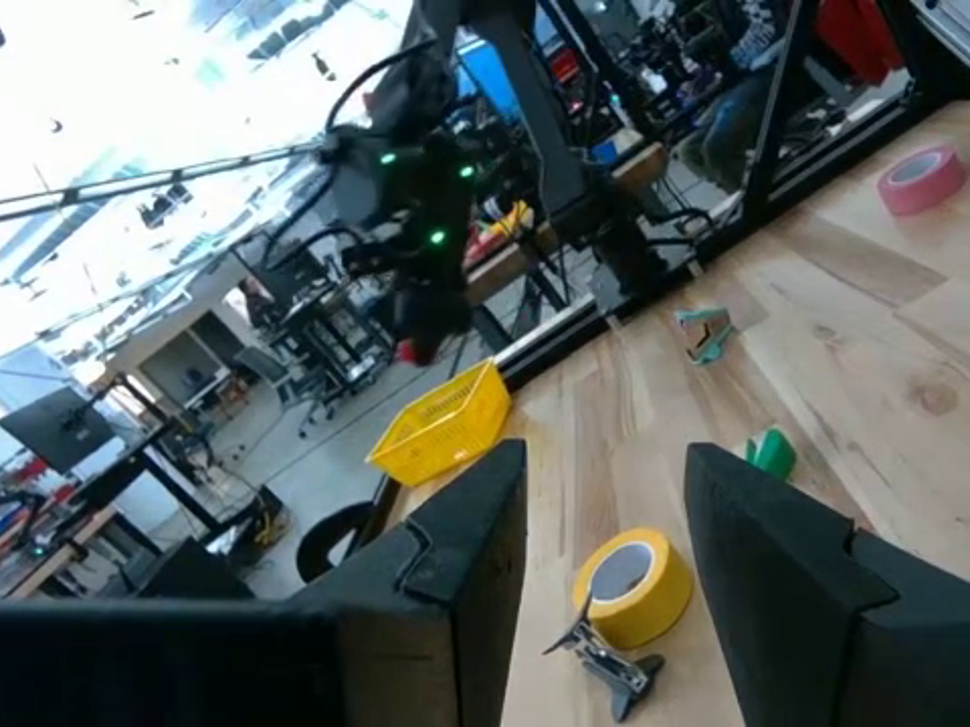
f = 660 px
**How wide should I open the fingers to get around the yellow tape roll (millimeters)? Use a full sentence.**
The yellow tape roll measures 56 mm across.

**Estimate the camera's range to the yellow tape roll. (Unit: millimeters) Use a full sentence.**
The photo places the yellow tape roll at a depth of 349 mm.

